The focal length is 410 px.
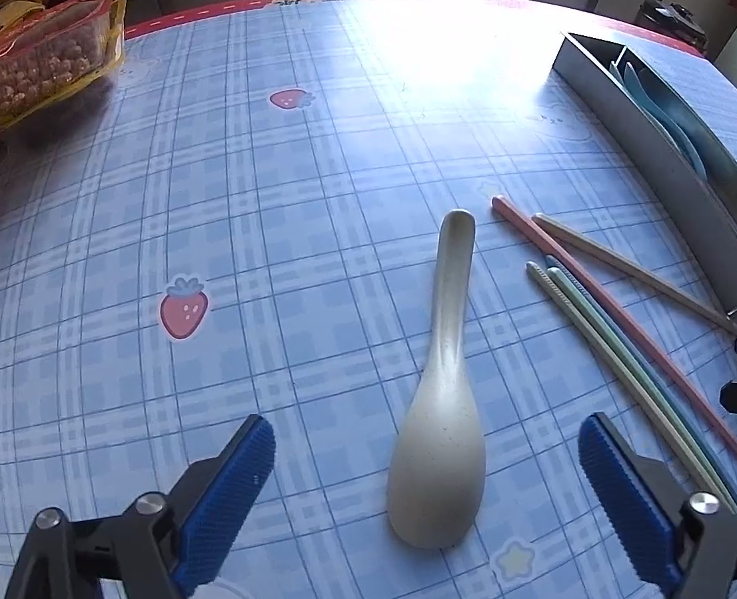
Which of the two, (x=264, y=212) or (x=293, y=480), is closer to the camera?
(x=293, y=480)

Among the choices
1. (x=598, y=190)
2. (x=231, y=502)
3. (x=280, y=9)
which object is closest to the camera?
(x=231, y=502)

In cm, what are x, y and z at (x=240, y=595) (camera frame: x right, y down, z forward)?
(-5.4, 11.1, 12.2)

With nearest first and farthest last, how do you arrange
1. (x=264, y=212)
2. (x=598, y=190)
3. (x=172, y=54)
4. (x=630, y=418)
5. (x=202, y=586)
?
(x=202, y=586) < (x=630, y=418) < (x=264, y=212) < (x=598, y=190) < (x=172, y=54)

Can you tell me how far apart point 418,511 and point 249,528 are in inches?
2.58

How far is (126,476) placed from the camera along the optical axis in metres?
0.139

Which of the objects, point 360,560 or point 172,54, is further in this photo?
point 172,54

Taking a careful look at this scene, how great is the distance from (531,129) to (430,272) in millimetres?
151

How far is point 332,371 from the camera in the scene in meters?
0.168

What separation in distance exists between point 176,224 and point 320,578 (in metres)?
0.179

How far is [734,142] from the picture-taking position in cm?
31.6

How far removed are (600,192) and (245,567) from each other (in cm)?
28.6

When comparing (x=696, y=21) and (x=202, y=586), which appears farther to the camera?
(x=696, y=21)

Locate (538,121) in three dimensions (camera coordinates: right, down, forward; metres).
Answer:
(0.122, -0.134, 0.265)

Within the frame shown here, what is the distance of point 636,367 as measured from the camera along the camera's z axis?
0.170 meters

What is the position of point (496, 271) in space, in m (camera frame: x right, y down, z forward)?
(0.063, -0.014, 0.196)

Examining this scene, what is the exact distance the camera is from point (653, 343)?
0.176 m

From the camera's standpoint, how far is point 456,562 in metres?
0.132

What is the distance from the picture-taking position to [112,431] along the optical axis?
0.148 meters

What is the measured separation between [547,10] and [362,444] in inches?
21.75

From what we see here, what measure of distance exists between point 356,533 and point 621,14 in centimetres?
185.2

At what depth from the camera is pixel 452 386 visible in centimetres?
15.4

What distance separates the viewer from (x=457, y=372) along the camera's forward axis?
16.0cm
